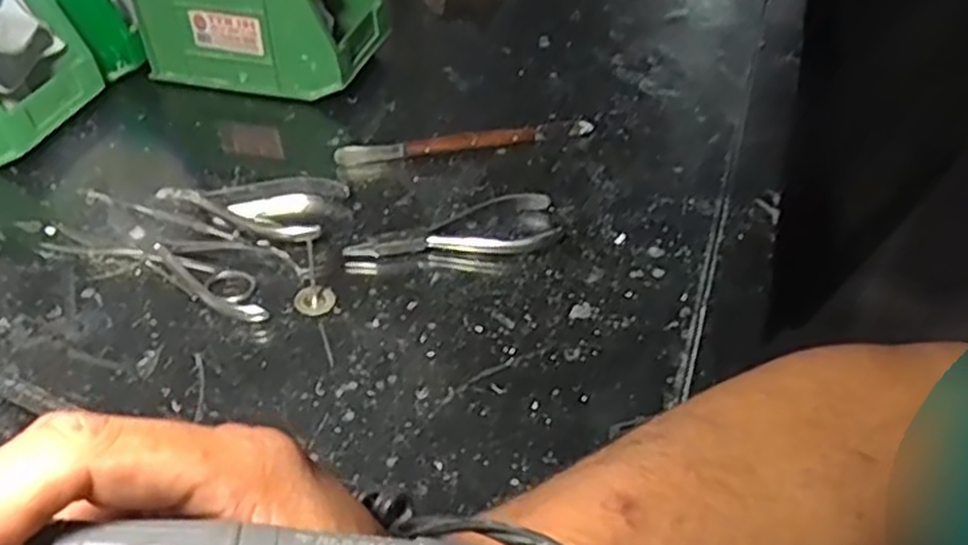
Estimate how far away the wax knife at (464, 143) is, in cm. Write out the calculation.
Opposite edges: (334, 160), (595, 124)
True size across the view: about 17.8 cm
Size in pixels = sqrt((595 - 334)^2 + (160 - 124)^2) = 263 px
Focal length: about 800 px
Depth = focal length * true size / size in pixels = 800 * 17.8 / 263 = 54.1 cm
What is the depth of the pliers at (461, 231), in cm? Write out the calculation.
Opposite edges: (342, 253), (559, 218)
True size across the view: about 13.0 cm
Size in pixels = sqrt((559 - 342)^2 + (253 - 218)^2) = 220 px
Depth = focal length * true size / size in pixels = 800 * 13.0 / 220 = 47.3 cm
